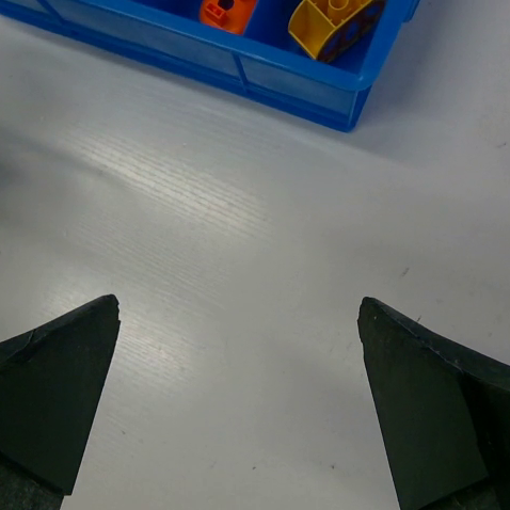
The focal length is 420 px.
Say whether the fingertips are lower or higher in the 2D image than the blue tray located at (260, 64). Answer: lower
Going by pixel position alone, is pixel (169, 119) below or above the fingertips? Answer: above
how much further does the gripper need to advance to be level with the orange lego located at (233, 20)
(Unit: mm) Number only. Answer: 264
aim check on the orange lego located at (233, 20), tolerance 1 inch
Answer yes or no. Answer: yes
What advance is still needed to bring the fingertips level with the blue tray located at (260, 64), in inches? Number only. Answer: 7.1
